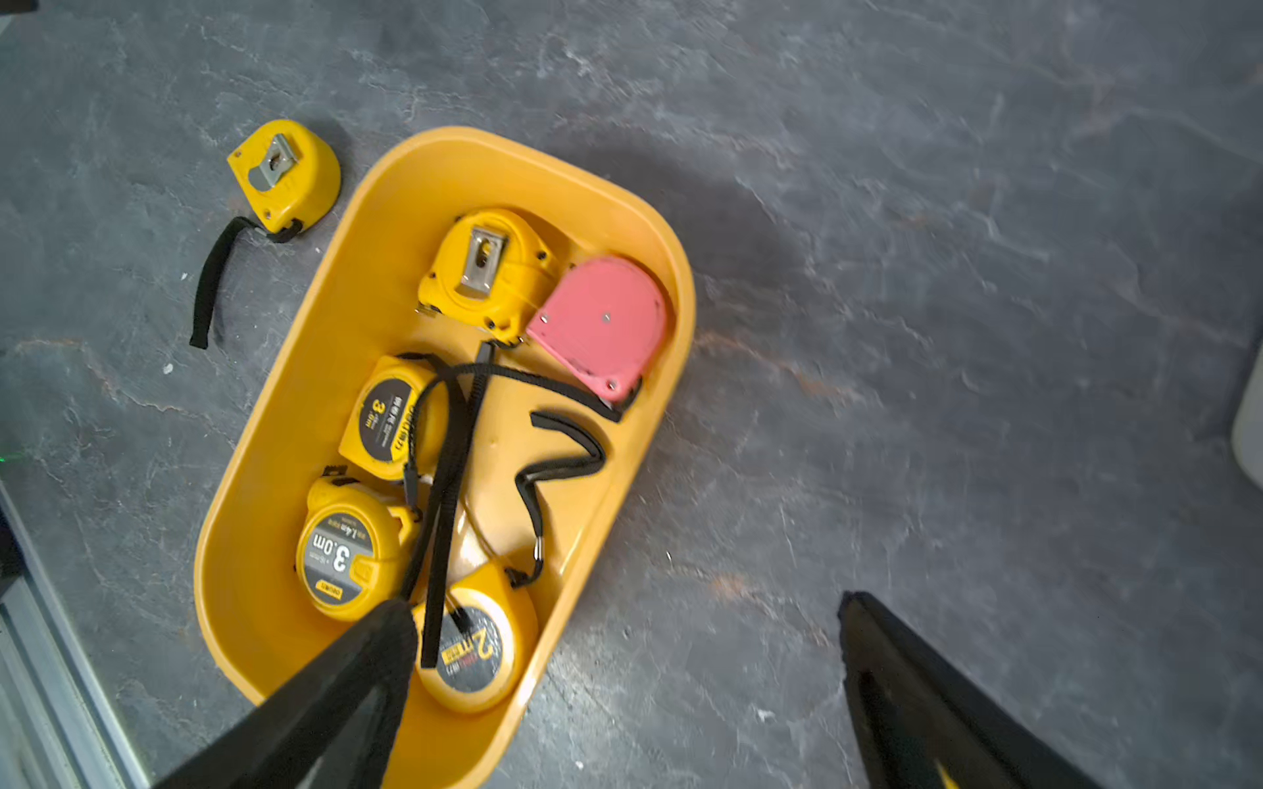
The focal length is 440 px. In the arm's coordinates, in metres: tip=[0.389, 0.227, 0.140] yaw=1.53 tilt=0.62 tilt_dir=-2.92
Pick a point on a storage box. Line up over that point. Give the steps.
Storage box: at (301, 409)
Going straight down, the gripper lands at: (671, 527)
Error right in the image ≈ -0.173 m
Error up in the image ≈ 0.053 m
Image right, in the arm's axes = (cos(yaw), sin(yaw)) = (cos(1.53), sin(1.53)) = (0.041, 0.999)
Image up, in the arm's axes = (-sin(yaw), cos(yaw)) = (-0.999, 0.041)
Move = error right × image right + error up × image up = -0.173 × (0.041, 0.999) + 0.053 × (-0.999, 0.041) = (-0.060, -0.171) m
Goal = tip + move = (0.389, 0.227) + (-0.060, -0.171) = (0.329, 0.056) m
Length of the move = √((-0.060)² + (-0.171)²) = 0.181 m
Lined up before moving (within 0.02 m)? 0.181 ≥ 0.02, so no
